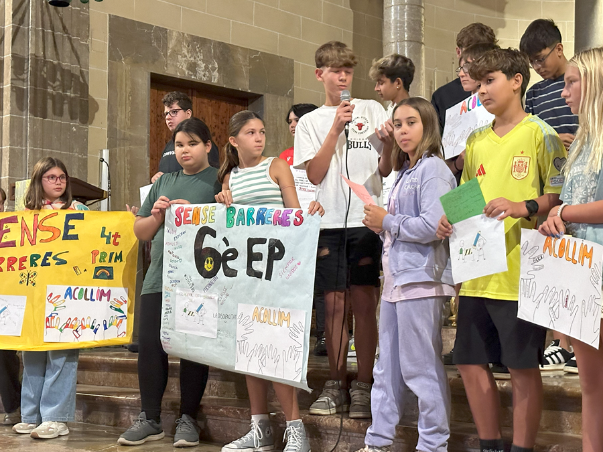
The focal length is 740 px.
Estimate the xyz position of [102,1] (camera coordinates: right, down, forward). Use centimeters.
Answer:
(-189, -214, 709)

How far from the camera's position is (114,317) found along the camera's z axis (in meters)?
4.27

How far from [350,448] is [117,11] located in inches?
208

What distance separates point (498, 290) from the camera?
2.81 m

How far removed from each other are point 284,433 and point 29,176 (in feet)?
13.0

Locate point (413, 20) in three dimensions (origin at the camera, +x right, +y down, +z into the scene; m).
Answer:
(1.20, -2.20, 7.93)

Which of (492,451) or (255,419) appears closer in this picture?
(492,451)

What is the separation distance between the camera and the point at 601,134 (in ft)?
8.27

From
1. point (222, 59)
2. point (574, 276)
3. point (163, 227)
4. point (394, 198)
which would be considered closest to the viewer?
point (574, 276)

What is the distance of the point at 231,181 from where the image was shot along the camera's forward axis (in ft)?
12.1

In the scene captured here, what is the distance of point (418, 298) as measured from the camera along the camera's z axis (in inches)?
117

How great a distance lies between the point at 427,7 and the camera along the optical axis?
9.16m

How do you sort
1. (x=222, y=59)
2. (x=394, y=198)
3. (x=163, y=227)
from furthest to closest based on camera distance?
(x=222, y=59)
(x=163, y=227)
(x=394, y=198)

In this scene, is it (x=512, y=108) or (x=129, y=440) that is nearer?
(x=512, y=108)

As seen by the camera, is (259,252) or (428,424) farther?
(259,252)

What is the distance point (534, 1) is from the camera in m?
9.30

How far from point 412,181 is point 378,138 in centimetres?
51

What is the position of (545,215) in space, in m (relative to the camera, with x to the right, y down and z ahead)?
(0.93, -0.04, 2.82)

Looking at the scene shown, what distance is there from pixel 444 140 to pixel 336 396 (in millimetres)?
1329

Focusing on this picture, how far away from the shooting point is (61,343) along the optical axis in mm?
4142

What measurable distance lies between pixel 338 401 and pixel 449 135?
4.53 feet

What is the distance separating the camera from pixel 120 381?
502 centimetres

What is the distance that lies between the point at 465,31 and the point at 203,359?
2111 mm
